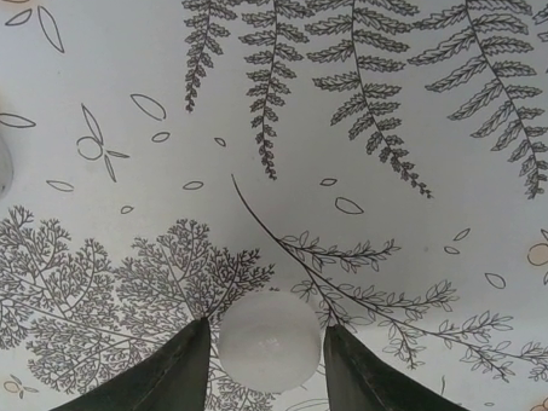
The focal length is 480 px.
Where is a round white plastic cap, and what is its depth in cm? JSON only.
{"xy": [270, 345], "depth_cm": 13.9}
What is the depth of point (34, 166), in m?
0.13
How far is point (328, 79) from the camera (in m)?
0.12
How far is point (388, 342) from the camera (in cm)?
15.6
